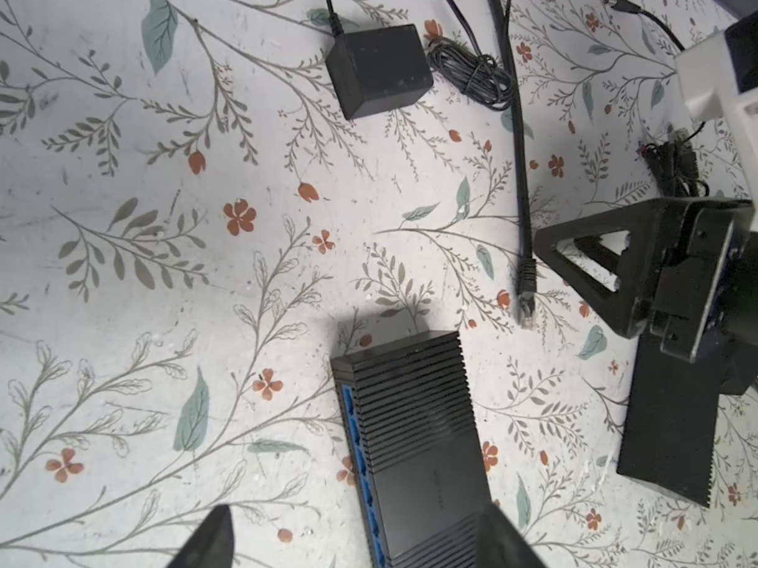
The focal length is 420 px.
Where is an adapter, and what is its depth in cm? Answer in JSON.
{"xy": [379, 71], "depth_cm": 22.3}
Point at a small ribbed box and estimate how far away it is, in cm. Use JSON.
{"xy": [400, 384], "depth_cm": 20.9}
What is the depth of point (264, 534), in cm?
20.1
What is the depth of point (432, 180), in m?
0.26
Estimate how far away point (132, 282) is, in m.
0.19
